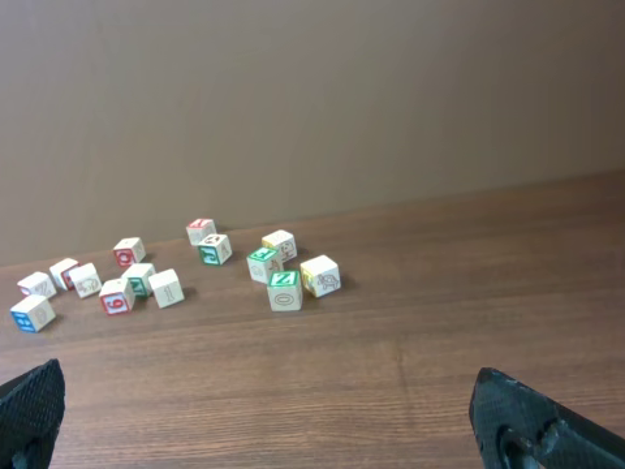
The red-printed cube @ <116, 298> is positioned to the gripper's left.
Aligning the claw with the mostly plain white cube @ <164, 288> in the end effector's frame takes 0.119 m to the left and 0.184 m down.
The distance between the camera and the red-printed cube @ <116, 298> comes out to 0.486 m.
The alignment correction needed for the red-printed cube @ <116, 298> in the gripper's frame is 0.177 m to the left and 0.199 m down.
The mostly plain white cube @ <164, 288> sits 0.401 m from the gripper's fingertips.
